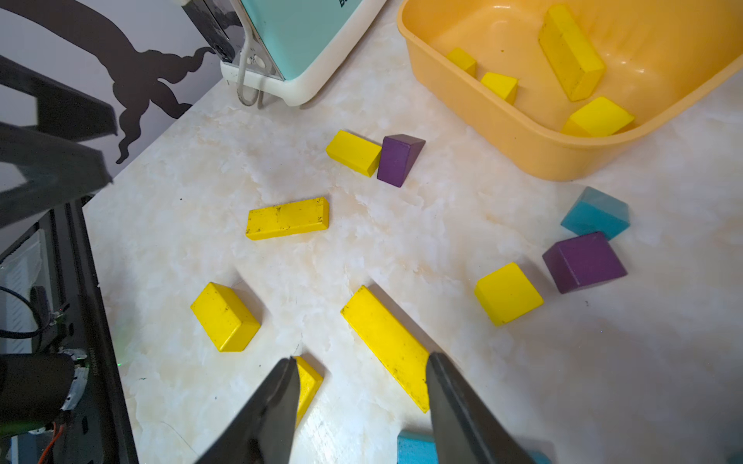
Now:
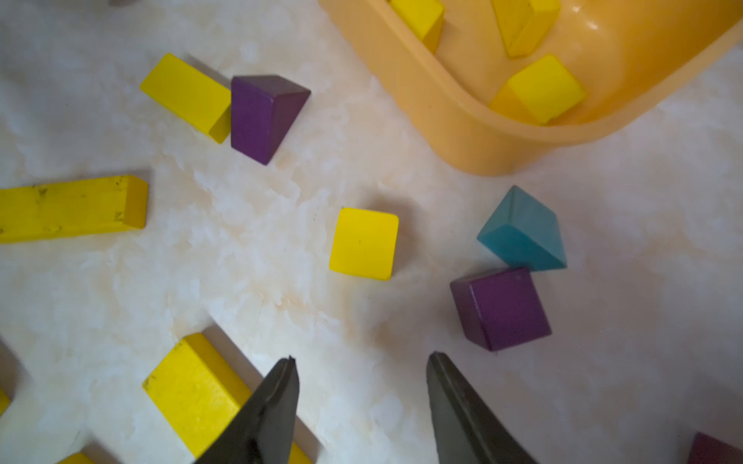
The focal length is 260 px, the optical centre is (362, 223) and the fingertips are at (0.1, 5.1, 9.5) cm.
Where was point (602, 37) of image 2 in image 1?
[651, 76]
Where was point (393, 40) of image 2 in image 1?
[488, 104]
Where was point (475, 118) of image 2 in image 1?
[550, 139]
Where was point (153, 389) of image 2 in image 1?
[347, 314]
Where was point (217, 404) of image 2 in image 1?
[386, 324]
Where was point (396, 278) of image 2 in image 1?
[499, 253]
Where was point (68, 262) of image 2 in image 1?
[287, 249]
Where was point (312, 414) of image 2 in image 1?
[445, 341]
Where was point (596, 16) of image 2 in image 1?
[643, 63]
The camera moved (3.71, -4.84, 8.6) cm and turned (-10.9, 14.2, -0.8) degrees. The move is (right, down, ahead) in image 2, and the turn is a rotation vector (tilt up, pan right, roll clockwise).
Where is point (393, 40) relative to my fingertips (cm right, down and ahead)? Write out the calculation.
Same point in image 1: (488, 104)
Lens distortion: small
With the camera's turn undone = (488, 104) rotated by (10.9, -14.2, 0.8) degrees = (426, 53)
Disparity in x = 426 − 393 = 33 px
Pixels from centre = 426 − 362 = 64 px
Depth = (focal length × move right − pixels from centre × move ahead) ÷ disparity = (260 × 3.71 − 64 × 8.6) ÷ 33 = (964.6 − 550.4) ÷ 33 = 414.2 ÷ 33 = 12.6 cm
Right of the camera ≈ 1.5 cm
Down from the camera ≈ -8.3 cm
From the fingertips = (right, down, depth) − fingertips = (1.5, -8.3, 12.6) − (0.1, 5.1, 9.5) = (1.4, -13.4, 3.1) cm
Between the fingers? no
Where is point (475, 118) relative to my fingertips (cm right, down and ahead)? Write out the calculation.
Same point in image 1: (550, 139)
Lens distortion: small, but non-square pixels can throw off triangulation
Depth by eye ≈ 9.9 cm
Right of the camera ≈ 4.3 cm
Down from the camera ≈ -3.7 cm
From the fingertips = (right, down, depth) − fingertips = (4.3, -3.7, 9.9) − (0.1, 5.1, 9.5) = (4.2, -8.8, 0.4) cm
Between the fingers? no
